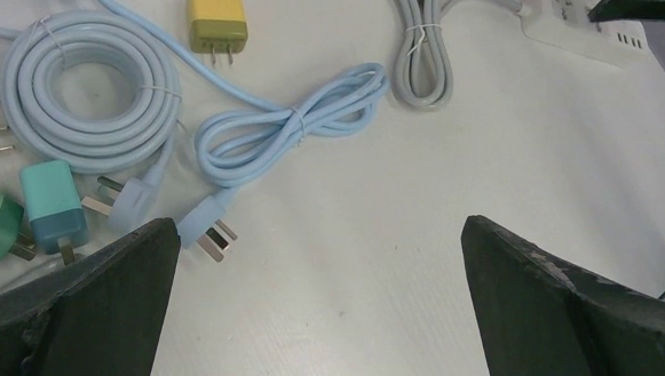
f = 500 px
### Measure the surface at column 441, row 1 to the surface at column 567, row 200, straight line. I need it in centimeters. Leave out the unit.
23.4

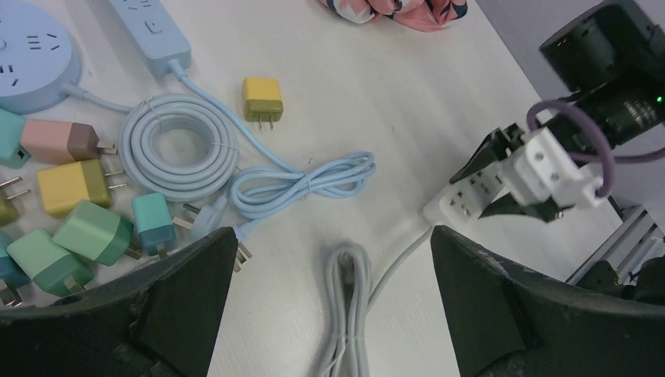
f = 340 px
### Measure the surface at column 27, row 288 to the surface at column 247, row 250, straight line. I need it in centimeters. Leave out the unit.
17.0

